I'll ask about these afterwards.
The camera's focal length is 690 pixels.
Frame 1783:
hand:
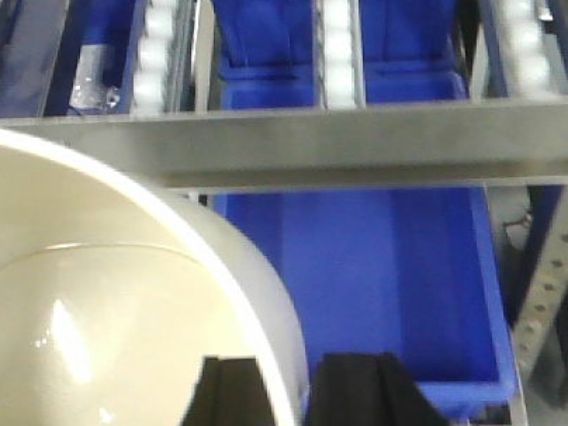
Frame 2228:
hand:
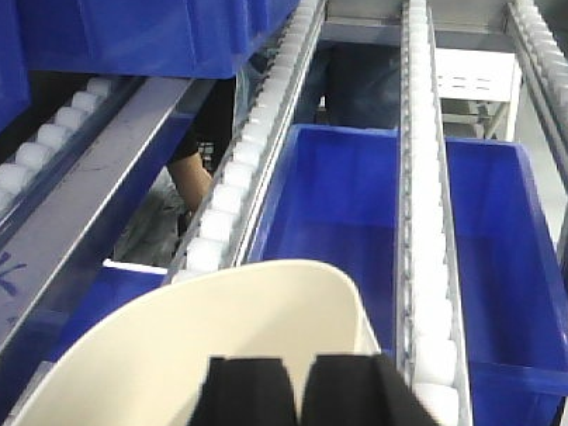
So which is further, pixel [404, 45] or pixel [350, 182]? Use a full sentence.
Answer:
As for pixel [404, 45] and pixel [350, 182], the farther away is pixel [350, 182].
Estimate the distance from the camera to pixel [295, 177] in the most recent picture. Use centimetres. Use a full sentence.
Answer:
Pixel [295, 177] in the most recent picture sits 106.7 cm from the camera.
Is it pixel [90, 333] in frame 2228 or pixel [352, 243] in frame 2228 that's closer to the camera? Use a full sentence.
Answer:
Of pixel [90, 333] in frame 2228 and pixel [352, 243] in frame 2228, the shallower in depth is pixel [90, 333] in frame 2228.
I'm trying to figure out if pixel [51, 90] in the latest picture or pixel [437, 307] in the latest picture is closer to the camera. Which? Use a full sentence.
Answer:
Of pixel [51, 90] in the latest picture and pixel [437, 307] in the latest picture, the lower depth value goes to pixel [437, 307] in the latest picture.
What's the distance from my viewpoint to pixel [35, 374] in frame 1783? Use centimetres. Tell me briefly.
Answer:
Pixel [35, 374] in frame 1783 is at a depth of 17.1 cm.
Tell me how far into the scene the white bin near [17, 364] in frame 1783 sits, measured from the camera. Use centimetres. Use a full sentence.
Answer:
The distance from the camera to the white bin near [17, 364] in frame 1783 is 17.0 cm.
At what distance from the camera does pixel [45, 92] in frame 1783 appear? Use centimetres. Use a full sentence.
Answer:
The range from the camera to pixel [45, 92] in frame 1783 is 51.7 cm.
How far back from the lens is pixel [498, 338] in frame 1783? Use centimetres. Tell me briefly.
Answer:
Pixel [498, 338] in frame 1783 is at a depth of 83.6 cm.
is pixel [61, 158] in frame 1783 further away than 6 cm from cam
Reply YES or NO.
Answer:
YES
